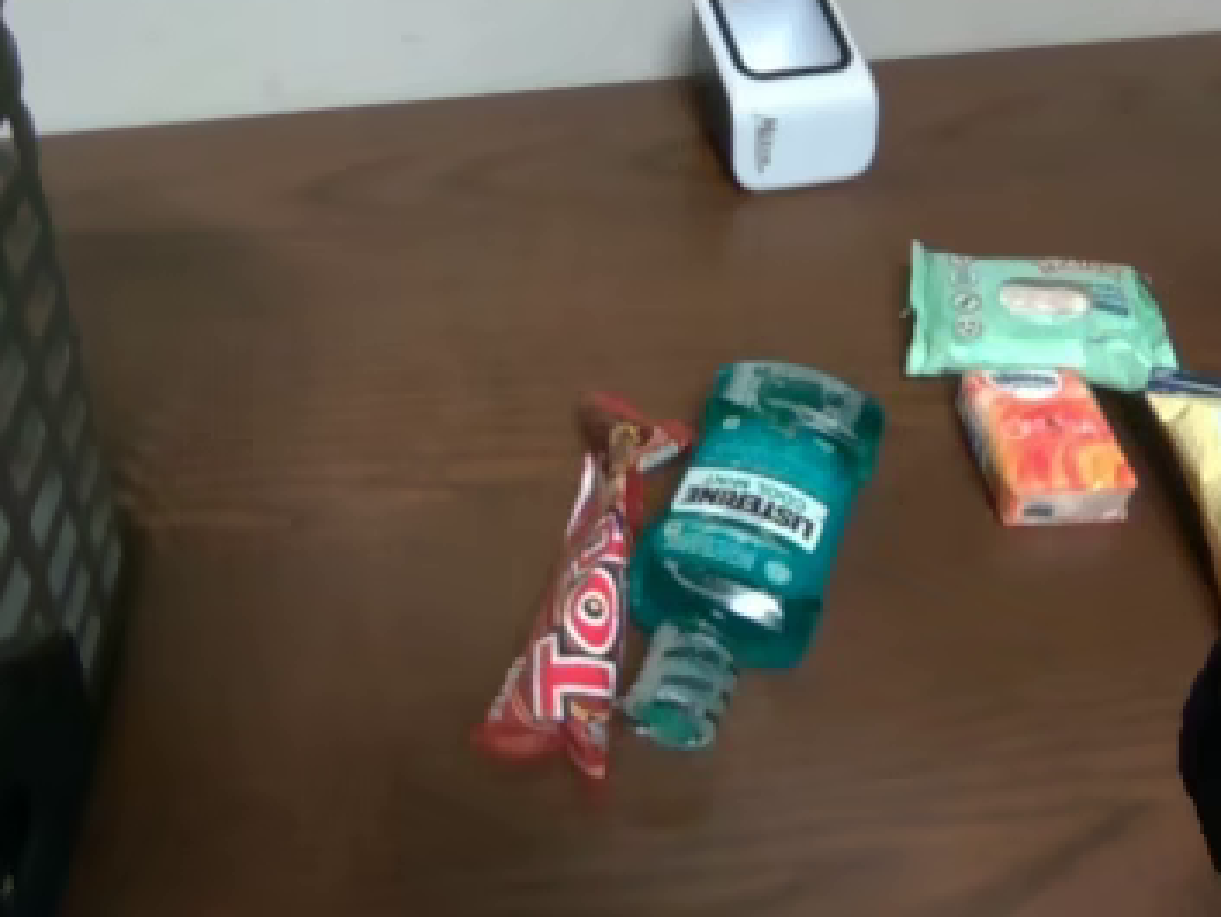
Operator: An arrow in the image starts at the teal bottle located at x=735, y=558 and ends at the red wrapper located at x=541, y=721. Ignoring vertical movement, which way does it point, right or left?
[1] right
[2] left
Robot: 2
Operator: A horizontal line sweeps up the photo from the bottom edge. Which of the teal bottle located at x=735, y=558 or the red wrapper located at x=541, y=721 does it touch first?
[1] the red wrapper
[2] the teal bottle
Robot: 1
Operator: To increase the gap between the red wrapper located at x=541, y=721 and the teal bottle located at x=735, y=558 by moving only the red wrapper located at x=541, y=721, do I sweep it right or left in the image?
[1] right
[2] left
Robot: 2
